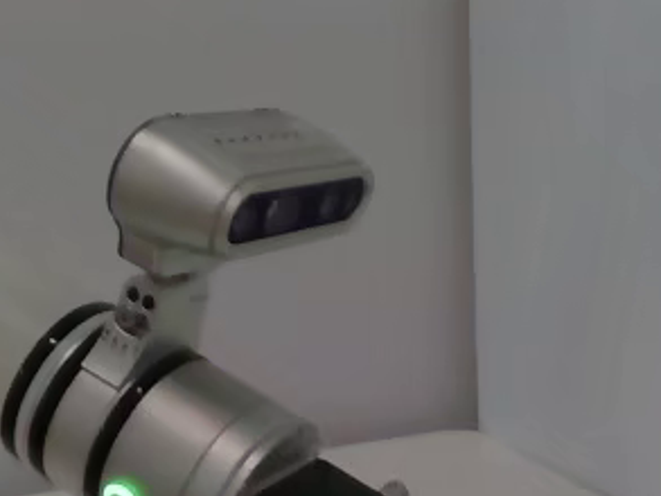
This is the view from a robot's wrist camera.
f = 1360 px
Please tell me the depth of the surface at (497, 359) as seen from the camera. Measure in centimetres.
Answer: 88.8 centimetres
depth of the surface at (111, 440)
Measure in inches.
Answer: 17.0 inches
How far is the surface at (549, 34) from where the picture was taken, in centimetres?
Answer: 80.0 centimetres
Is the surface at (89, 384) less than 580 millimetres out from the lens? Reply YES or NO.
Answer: YES
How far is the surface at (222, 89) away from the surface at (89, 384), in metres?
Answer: 0.405 metres
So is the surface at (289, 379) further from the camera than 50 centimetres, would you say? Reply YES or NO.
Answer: YES
